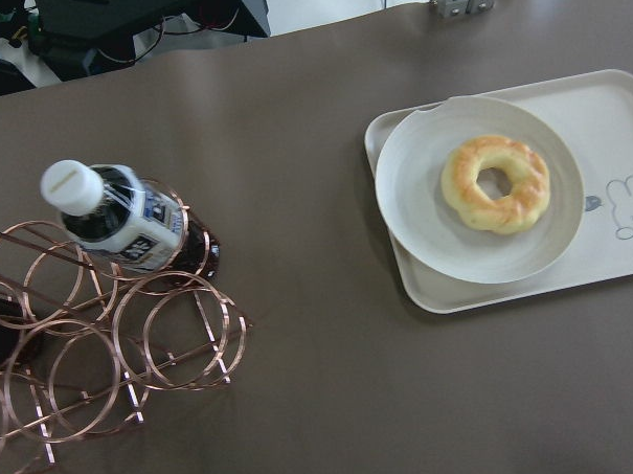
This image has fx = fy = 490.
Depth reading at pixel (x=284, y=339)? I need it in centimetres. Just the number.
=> 45.2
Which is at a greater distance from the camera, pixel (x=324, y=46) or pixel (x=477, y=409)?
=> pixel (x=324, y=46)
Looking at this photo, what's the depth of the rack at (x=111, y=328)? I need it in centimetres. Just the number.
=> 46.5
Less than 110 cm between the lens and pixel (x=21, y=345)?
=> Yes.
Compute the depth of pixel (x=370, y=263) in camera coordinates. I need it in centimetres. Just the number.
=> 46.9
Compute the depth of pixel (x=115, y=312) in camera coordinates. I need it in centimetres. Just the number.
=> 45.6
